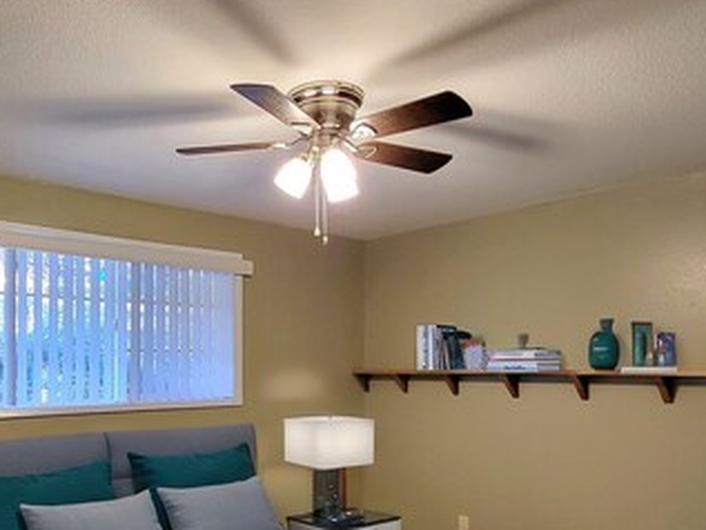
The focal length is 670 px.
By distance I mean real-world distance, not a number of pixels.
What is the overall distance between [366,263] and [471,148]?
2.16 metres

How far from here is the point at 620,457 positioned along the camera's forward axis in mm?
3880

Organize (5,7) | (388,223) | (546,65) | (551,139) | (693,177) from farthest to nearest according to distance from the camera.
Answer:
(388,223)
(693,177)
(551,139)
(546,65)
(5,7)

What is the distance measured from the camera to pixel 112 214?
12.5 feet

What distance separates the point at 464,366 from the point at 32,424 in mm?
2720

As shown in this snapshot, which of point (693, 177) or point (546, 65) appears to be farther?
point (693, 177)

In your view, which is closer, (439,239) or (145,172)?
(145,172)

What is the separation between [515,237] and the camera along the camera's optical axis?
177 inches

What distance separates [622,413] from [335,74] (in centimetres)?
264

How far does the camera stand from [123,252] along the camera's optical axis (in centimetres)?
378

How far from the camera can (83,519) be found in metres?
2.68

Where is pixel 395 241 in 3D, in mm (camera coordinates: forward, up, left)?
(5161, 147, -292)

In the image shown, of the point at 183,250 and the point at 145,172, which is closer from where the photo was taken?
the point at 145,172

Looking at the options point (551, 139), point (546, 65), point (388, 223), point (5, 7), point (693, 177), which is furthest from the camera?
point (388, 223)

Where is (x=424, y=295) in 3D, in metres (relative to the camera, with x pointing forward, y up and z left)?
(4.91, -0.24, -0.49)

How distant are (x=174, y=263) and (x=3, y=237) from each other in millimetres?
1033

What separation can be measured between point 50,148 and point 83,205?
0.69 metres

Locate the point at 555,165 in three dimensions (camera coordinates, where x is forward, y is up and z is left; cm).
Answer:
(363, 47, -100)

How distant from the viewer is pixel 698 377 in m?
3.61

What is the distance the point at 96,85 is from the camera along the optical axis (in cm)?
242

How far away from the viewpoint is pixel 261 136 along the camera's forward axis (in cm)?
303

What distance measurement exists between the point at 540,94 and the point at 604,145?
2.53 ft

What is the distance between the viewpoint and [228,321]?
4.35m
